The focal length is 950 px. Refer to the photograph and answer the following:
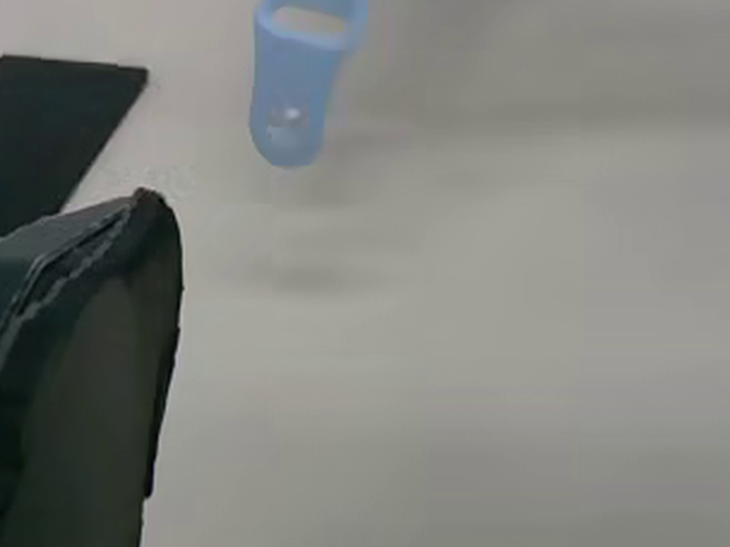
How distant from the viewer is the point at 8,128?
28.8 cm

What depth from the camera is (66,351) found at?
0.067 m

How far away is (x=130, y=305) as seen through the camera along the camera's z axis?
0.082 meters

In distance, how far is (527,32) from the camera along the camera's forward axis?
0.266 meters

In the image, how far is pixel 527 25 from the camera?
0.267 metres
